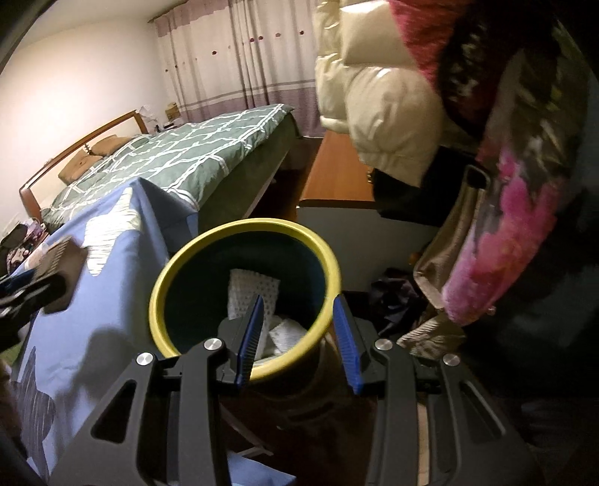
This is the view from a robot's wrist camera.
Tell me which of the spot at pixel (137, 193) and the spot at pixel (336, 276) is more distant from the lens. The spot at pixel (137, 193).
The spot at pixel (187, 109) vs the spot at pixel (273, 337): is the first one farther from the camera? Yes or no? Yes.
Can you tell if the spot at pixel (193, 181) is more than 100 cm away from the camera? Yes or no? No.
Let me know the depth of the spot at pixel (191, 321). (in cm) 29.9 cm.
The spot at pixel (193, 181) is how far from the spot at pixel (477, 228)? (in cm) 88.6 cm.
How far off is the spot at pixel (477, 228) from whoever took this picture? (in cm) 14.7 cm.
Distance between the spot at pixel (336, 276) and the spot at pixel (137, 193) please
(in cm) 41.3 cm.
